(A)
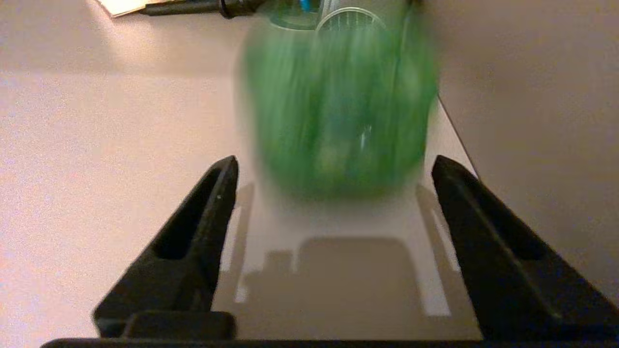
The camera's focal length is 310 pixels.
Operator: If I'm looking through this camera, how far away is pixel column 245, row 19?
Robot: around 314 mm
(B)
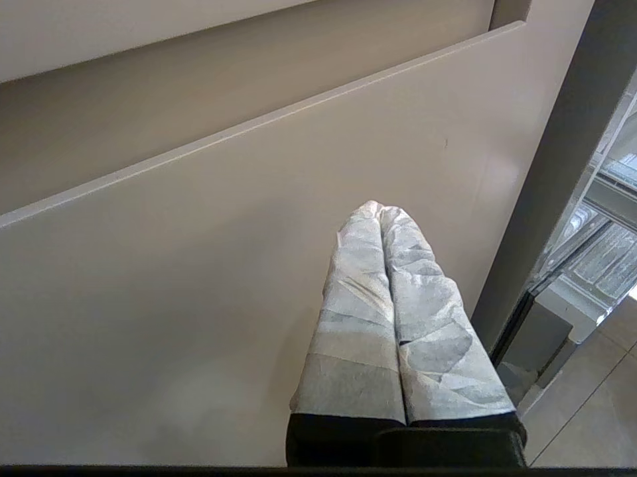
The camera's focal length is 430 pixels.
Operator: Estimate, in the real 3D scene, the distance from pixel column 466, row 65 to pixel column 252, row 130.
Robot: around 146 mm
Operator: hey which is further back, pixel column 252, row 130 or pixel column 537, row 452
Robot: pixel column 537, row 452
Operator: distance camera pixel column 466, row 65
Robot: around 255 mm
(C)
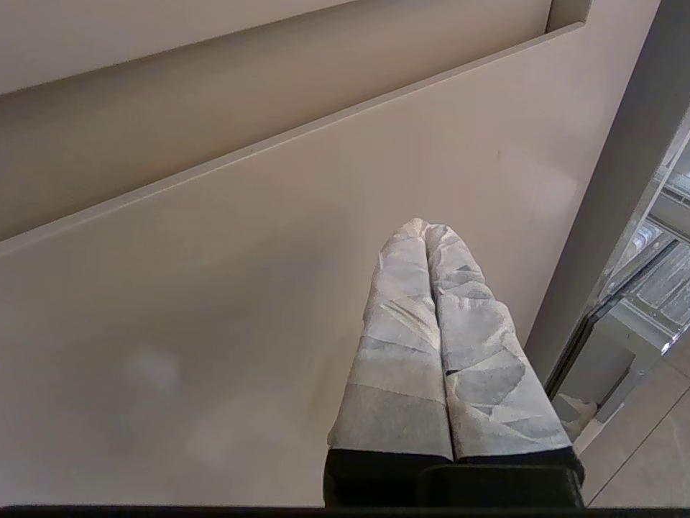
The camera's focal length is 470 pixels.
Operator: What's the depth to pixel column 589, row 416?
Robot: around 538 mm
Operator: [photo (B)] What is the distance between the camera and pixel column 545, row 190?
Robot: around 422 mm
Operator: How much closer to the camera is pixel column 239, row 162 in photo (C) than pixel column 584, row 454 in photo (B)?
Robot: 827 mm
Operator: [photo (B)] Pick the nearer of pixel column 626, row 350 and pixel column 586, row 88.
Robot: pixel column 586, row 88
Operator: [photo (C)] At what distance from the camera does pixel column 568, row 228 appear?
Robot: around 425 mm
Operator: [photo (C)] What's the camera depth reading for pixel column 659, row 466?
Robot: around 1006 mm
